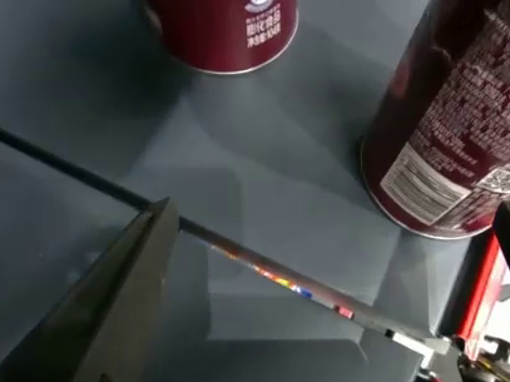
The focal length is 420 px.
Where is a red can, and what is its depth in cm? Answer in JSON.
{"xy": [226, 35], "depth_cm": 16.5}
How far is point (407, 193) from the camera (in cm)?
14.9
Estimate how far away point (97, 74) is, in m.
0.186
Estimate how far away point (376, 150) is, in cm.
15.6
